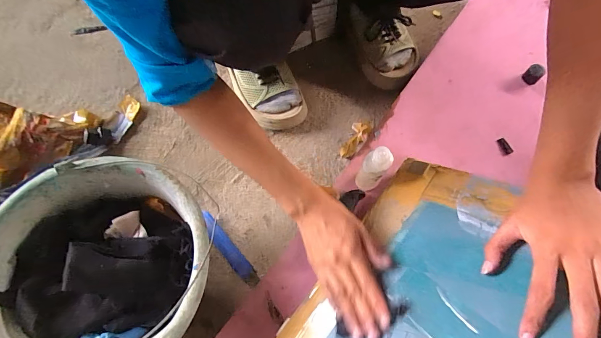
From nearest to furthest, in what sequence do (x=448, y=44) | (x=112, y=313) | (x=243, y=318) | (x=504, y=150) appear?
1. (x=112, y=313)
2. (x=243, y=318)
3. (x=504, y=150)
4. (x=448, y=44)

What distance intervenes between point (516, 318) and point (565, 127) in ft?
0.573

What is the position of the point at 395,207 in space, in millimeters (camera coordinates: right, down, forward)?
(122, 50, 413)

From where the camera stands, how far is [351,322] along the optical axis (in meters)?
0.342

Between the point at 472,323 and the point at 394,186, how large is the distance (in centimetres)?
18.7

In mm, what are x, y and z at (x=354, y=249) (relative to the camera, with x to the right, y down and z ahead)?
(60, 90, 358)

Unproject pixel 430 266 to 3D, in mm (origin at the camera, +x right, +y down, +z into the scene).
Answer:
(139, 104, 343)

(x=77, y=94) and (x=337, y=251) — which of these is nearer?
(x=337, y=251)

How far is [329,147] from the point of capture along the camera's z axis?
0.556 metres

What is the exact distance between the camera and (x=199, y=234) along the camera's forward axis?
0.354 m

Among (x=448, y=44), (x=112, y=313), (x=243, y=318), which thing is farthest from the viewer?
(x=448, y=44)

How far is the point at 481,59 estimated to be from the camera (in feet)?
1.814

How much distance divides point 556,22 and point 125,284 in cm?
50.9

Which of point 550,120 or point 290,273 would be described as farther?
point 290,273

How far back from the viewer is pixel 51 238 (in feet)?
1.277

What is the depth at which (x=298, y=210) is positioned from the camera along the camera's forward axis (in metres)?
0.385

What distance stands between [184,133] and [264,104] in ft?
0.505

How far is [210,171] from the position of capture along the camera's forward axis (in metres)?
0.543

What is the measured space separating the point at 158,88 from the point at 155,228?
0.184 metres

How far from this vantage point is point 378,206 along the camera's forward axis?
426 mm

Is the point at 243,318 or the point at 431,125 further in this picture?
the point at 431,125

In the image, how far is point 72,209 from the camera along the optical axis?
40.0 centimetres

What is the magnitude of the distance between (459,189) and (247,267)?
1.026 feet
